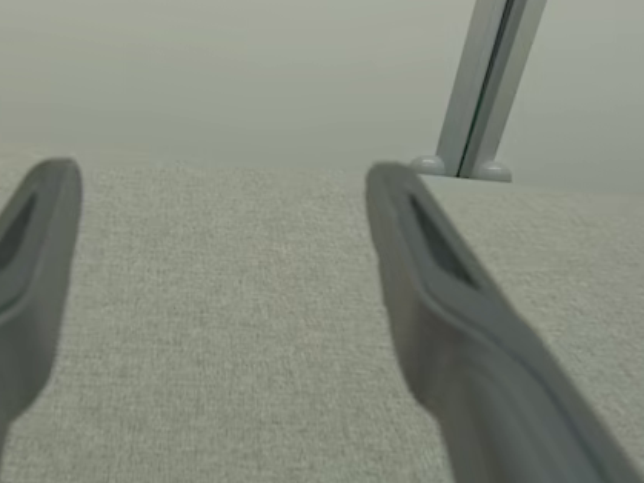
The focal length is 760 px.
[request] i need the depth for point column 420, row 259
Use cm. Leave out the unit.
[reply] 8.7
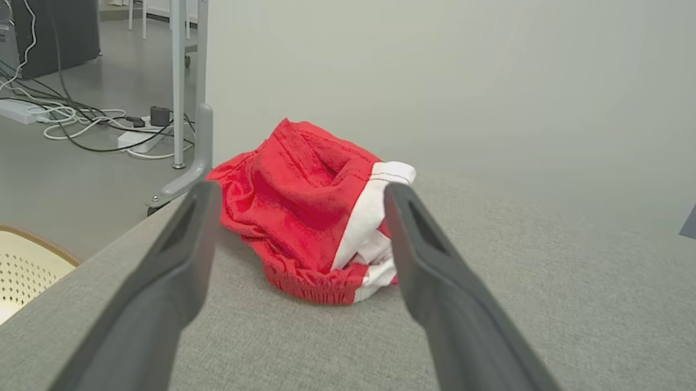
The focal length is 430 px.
[request] i need the depth for point column 329, row 321
Use cm. Leave out the unit.
[reply] 29.0
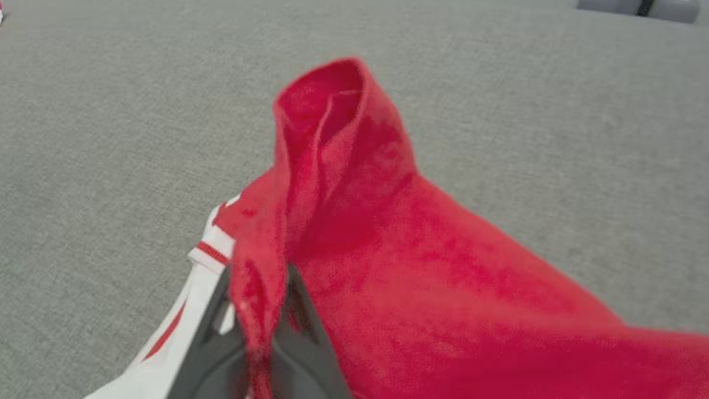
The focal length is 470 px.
[request] i need the depth for point column 31, row 153
Use cm. Leave out the unit.
[reply] 24.9
